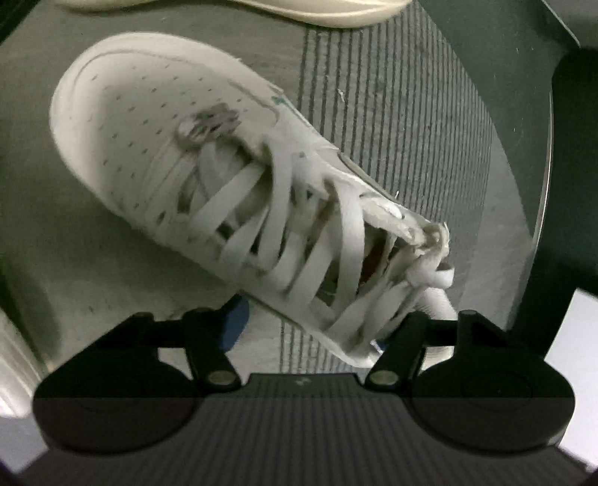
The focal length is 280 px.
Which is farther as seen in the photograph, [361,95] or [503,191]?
[503,191]

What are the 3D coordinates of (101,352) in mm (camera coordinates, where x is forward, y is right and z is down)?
(54, -54, 31)

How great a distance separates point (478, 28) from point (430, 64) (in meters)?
0.160

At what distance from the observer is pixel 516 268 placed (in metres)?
0.476

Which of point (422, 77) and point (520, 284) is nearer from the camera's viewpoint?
point (422, 77)

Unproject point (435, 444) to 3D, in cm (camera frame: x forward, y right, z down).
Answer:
(3.5, 2.4, 3.7)

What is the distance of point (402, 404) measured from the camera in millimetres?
48

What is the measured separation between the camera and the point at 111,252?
0.471 feet

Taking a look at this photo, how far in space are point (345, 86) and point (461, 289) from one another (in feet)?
1.049

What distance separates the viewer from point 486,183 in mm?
317

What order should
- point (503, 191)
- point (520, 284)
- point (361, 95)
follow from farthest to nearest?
1. point (520, 284)
2. point (503, 191)
3. point (361, 95)

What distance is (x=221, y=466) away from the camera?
3.3 cm

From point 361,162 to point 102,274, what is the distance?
0.205m

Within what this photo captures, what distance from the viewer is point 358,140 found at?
0.672 feet

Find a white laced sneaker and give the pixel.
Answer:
(209, 168)

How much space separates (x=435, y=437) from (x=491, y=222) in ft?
1.343

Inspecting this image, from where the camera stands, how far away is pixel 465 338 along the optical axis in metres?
0.069

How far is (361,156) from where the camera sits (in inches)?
8.30
